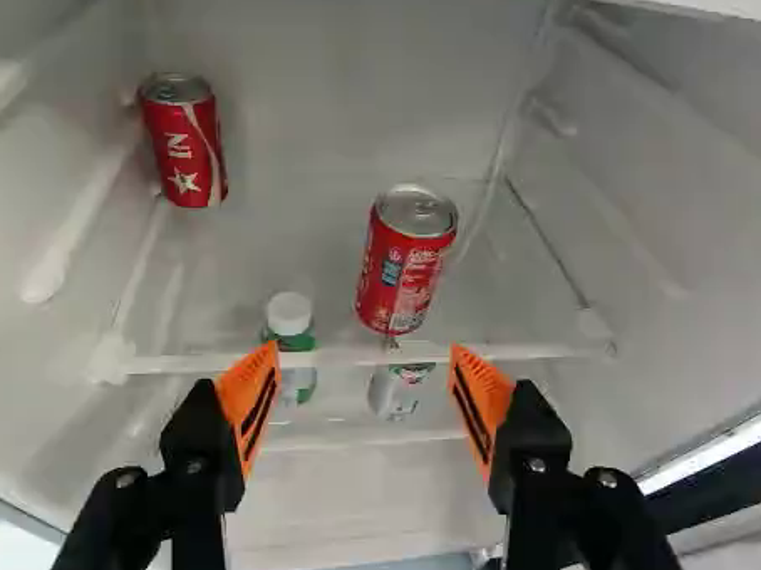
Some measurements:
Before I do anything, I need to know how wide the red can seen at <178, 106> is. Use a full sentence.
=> A gripper closing on the red can seen at <178, 106> needs an opening of about 5.5 cm.
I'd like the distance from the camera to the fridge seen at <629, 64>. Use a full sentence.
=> The range from the camera to the fridge seen at <629, 64> is 31.0 cm.
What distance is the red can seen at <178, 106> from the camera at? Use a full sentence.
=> In camera coordinates, the red can seen at <178, 106> has a depth of 30.9 cm.
